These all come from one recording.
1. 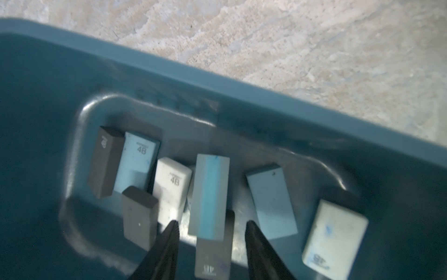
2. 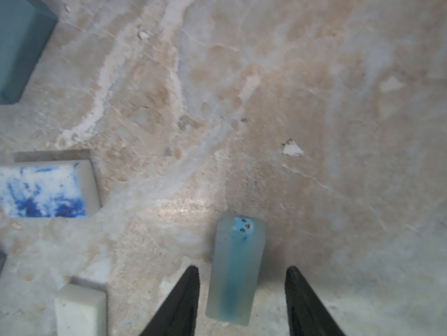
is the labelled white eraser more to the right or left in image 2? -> left
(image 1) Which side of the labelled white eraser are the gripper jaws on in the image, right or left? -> left
